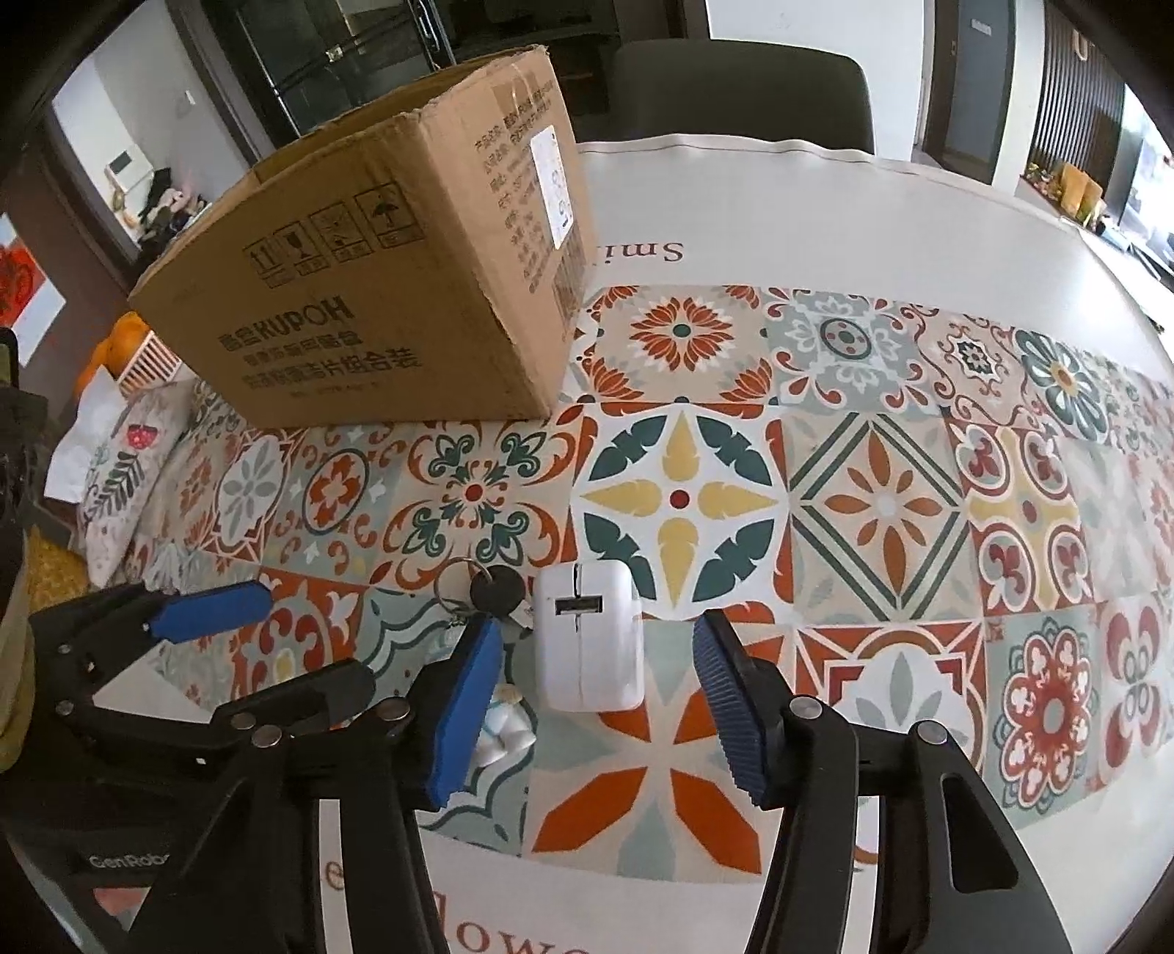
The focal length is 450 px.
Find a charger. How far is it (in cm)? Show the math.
Location: (587, 638)
Opposite edges: (586, 561), (590, 712)
Size in pixels = √((590 - 586)² + (712 - 561)²) = 151 px
Real size ≈ 4.3 cm
Depth = focal length · real size / size in pixels = 450 · 4.3 / 151 = 12.8 cm
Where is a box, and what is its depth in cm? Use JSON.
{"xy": [381, 287], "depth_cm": 13.6}
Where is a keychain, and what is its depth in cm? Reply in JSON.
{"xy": [492, 586], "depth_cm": 17.4}
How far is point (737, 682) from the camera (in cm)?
8.6
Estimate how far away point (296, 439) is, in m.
0.250
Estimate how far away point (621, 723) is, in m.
0.148
